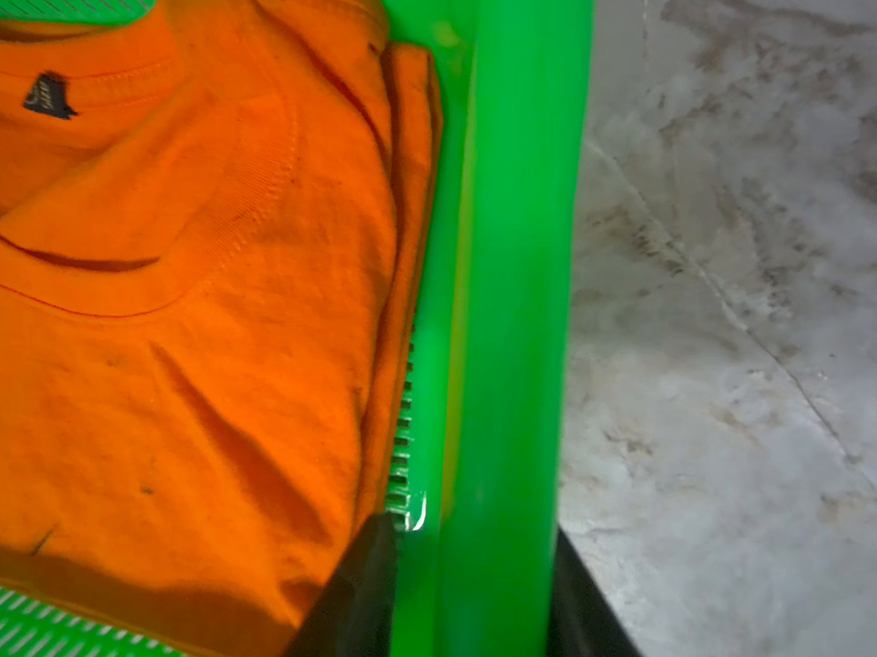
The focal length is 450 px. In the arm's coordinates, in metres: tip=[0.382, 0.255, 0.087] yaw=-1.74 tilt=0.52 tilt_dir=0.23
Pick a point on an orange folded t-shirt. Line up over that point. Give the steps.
Orange folded t-shirt: at (109, 333)
Where the gripper would land: (504, 434)
Error right in the image ≈ -0.133 m
Error up in the image ≈ 0.034 m
Image right, in the arm's axes = (cos(yaw), sin(yaw)) = (cos(-1.74), sin(-1.74)) = (-0.168, -0.986)
Image up, in the arm's axes = (-sin(yaw), cos(yaw)) = (0.986, -0.168)
Move = error right × image right + error up × image up = -0.133 × (-0.168, -0.986) + 0.034 × (0.986, -0.168) = (0.056, 0.125) m
Goal = tip + move = (0.382, 0.255) + (0.056, 0.125) = (0.438, 0.380) m
Distance to move = √(0.056² + 0.125²) = 0.137 m
Lined up to begin with (within 0.02 m)? 0.137 ≥ 0.02, so no
